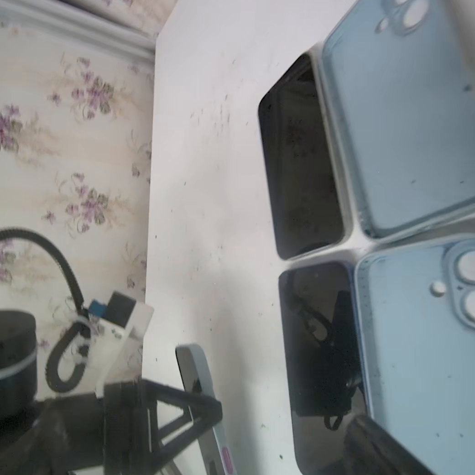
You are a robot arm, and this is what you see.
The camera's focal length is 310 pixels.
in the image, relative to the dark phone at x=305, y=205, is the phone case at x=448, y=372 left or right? right
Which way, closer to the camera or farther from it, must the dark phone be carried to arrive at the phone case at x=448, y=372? closer
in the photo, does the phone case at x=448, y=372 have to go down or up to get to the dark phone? up
